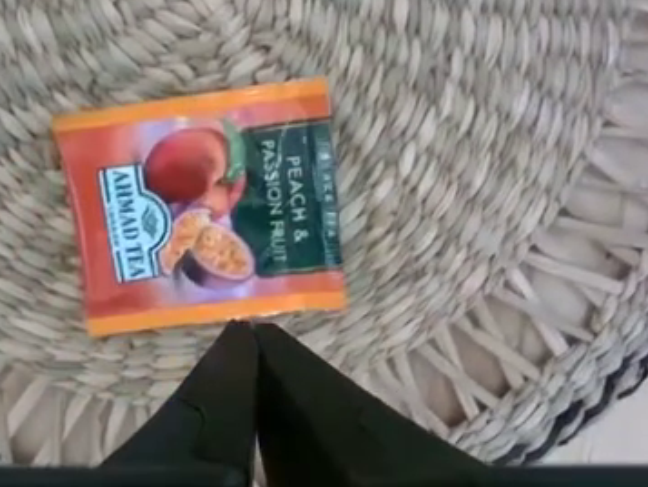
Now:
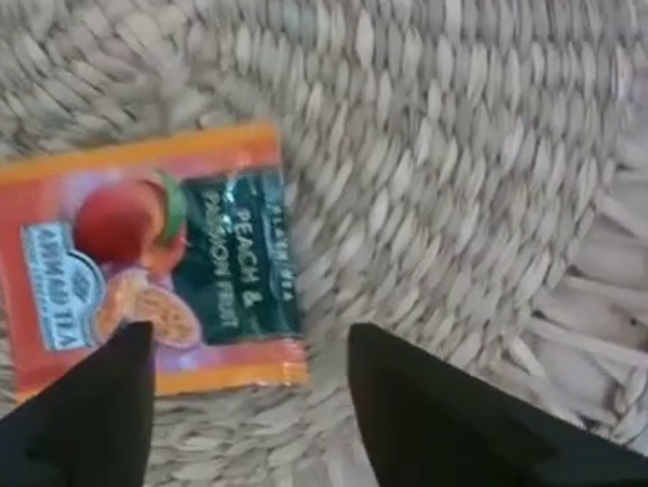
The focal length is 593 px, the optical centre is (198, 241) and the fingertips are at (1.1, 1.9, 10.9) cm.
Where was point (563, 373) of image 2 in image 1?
[552, 298]
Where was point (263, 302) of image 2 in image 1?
[309, 238]
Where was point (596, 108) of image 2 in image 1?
[589, 72]
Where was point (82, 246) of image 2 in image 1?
[152, 187]
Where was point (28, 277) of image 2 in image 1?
[102, 215]
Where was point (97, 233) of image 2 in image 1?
[165, 176]
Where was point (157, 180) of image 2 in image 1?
[220, 129]
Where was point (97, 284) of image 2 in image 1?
[164, 221]
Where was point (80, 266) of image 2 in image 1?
[150, 205]
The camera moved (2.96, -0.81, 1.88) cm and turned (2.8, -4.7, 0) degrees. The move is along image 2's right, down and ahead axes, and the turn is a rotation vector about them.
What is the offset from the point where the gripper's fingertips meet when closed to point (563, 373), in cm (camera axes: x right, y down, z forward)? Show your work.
In image 1: (552, 298)
Lens distortion: small
Without the rotation = (552, 298) rotated by (-2.8, 4.7, 0) degrees = (624, 331)
Shift in x = 624 - 563 = 61 px
Pixels from centre = 624 - 198 = 426 px
Depth = (focal length * move right - pixels from centre * move ahead) / shift = (593 * 2.96 - 426 * 1.88) / 61 = (1755.28 - 800.88) / 61 = 954.4 / 61 = 15.6 cm
Right of the camera = (x - centre x) * depth / focal length = (563 - 198) * 15.6 / 593 = 9.6 cm
Down from the camera = (y - centre y) * depth / focal length = (373 - 241) * 15.6 / 593 = 3.5 cm
Offset = (right, down, depth) - fingertips = (9.6, 3.5, 15.6) - (1.1, 1.9, 10.9) = (8.5, 1.6, 4.7) cm
Is that point where the fingertips would close? no
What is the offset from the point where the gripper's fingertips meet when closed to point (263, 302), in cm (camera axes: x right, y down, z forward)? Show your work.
In image 1: (309, 238)
Lens distortion: small
Without the rotation = (309, 238) rotated by (-2.8, 4.7, 0) degrees = (360, 267)
Shift in x = 360 - 263 = 97 px
Pixels from centre = 360 - 198 = 162 px
Depth = (focal length * move right - pixels from centre * move ahead) / shift = (593 * 2.96 - 162 * 1.88) / 97 = (1755.28 - 304.56) / 97 = 1450.72 / 97 = 15.0 cm
Right of the camera = (x - centre x) * depth / focal length = (263 - 198) * 15.0 / 593 = 1.6 cm
Down from the camera = (y - centre y) * depth / focal length = (302 - 241) * 15.0 / 593 = 1.5 cm
Offset = (right, down, depth) - fingertips = (1.6, 1.5, 15.0) - (1.1, 1.9, 10.9) = (0.5, -0.4, 4.1) cm
Is that point where the fingertips would close? no
